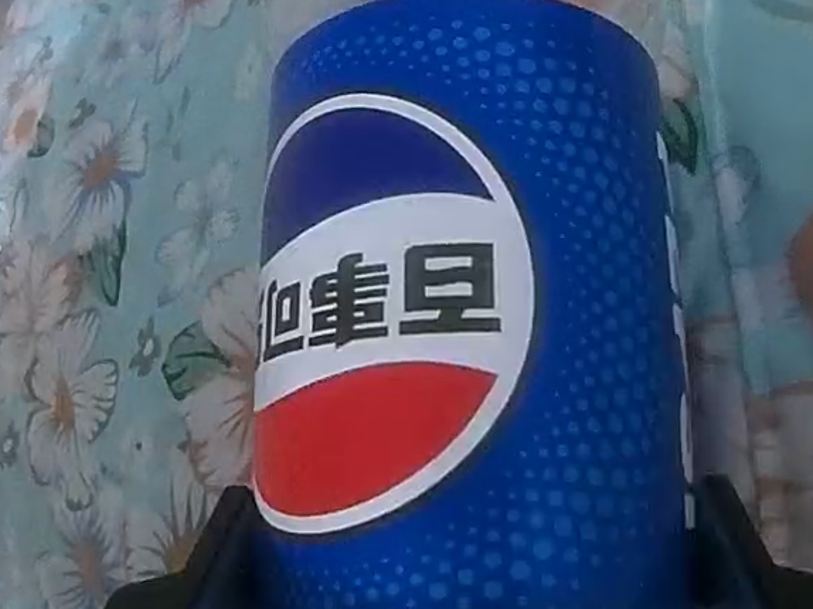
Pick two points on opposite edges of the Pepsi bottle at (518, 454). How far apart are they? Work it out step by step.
Real size ≈ 5.4 cm
Endpoints: (255, 447), (688, 460)
Apparent size = √((688 − 255)² + (460 − 447)²) = 433 px
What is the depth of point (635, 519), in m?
0.097
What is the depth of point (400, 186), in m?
0.103
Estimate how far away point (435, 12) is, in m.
0.106
